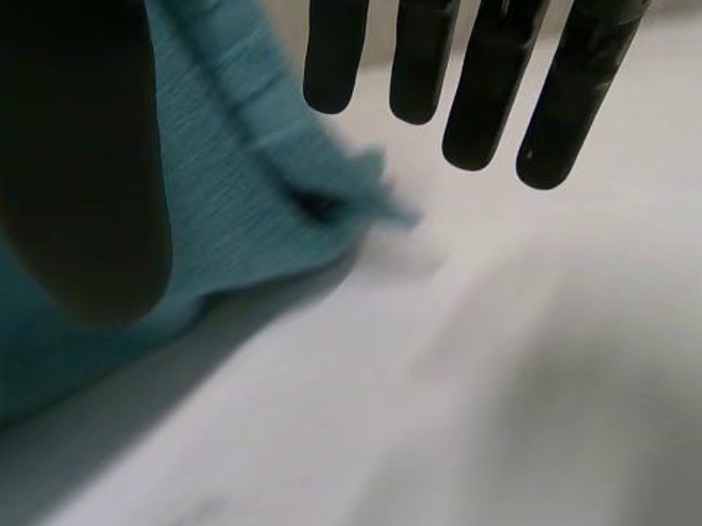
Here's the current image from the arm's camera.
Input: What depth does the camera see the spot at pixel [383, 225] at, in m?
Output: about 0.39 meters
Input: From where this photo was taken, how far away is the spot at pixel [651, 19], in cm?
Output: about 62 centimeters
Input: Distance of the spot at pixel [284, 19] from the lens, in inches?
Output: about 35 inches
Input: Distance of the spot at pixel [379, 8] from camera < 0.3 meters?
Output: nope
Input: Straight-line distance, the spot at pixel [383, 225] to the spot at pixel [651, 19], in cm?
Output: about 45 centimeters
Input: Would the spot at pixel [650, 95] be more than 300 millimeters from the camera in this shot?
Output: yep
